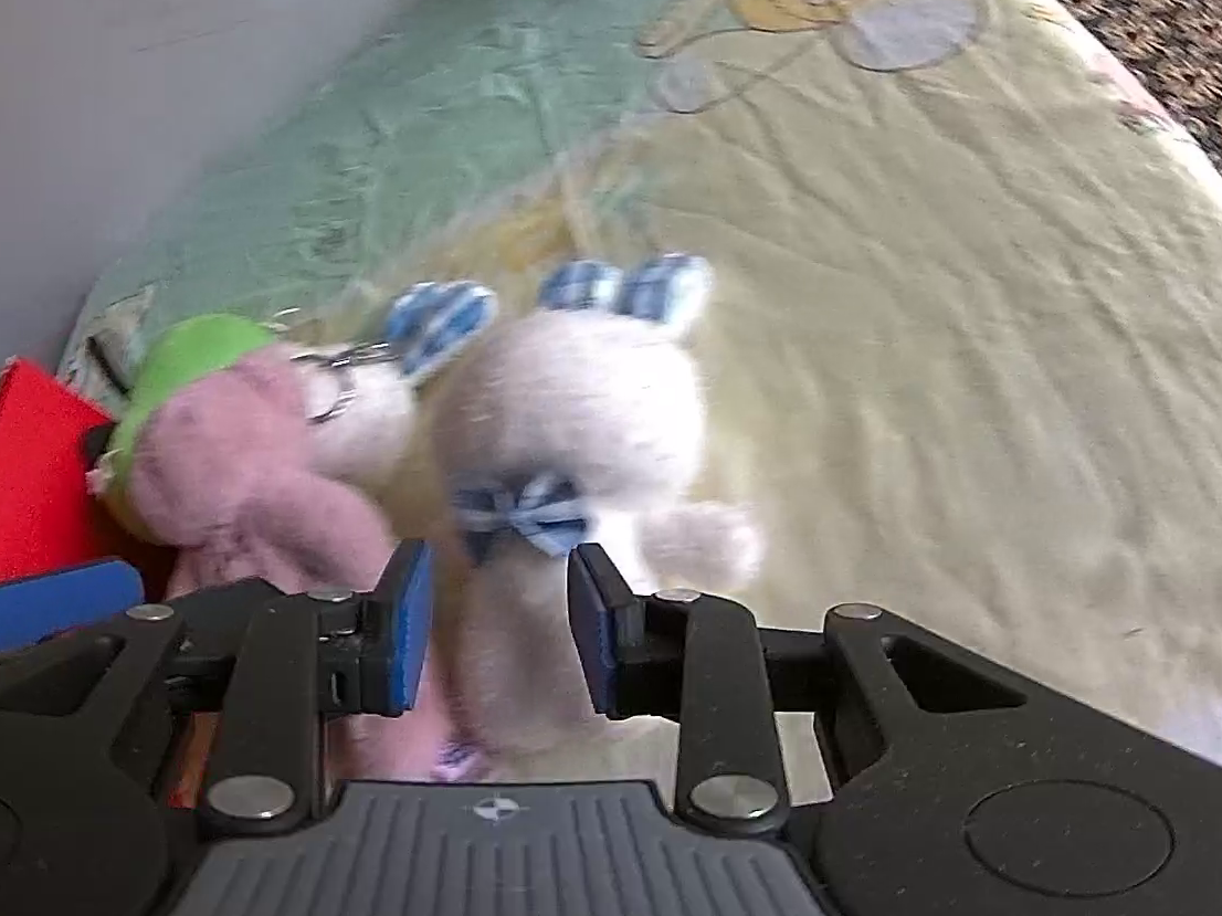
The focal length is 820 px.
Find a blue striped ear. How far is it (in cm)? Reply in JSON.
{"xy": [669, 290], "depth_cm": 26.7}
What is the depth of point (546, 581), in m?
0.202
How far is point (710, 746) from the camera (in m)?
0.062
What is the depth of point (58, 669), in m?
0.071
